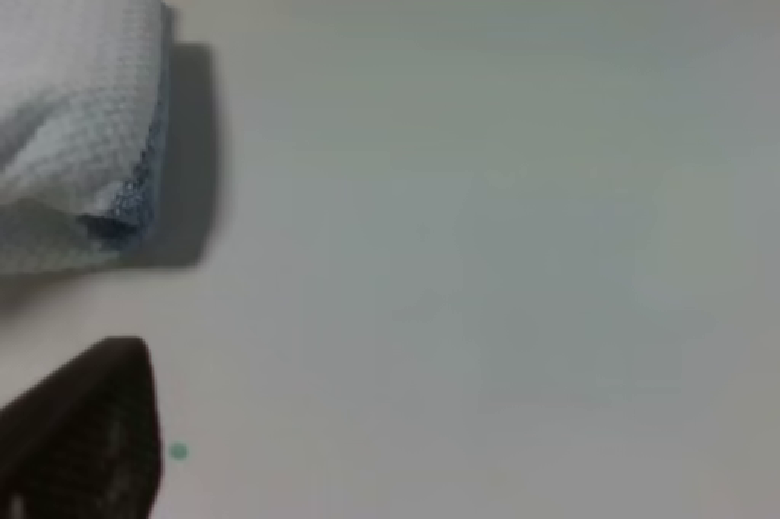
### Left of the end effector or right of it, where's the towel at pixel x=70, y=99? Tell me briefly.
The towel at pixel x=70, y=99? left.

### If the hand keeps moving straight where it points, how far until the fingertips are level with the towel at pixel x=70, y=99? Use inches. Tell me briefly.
12.1 in or so.

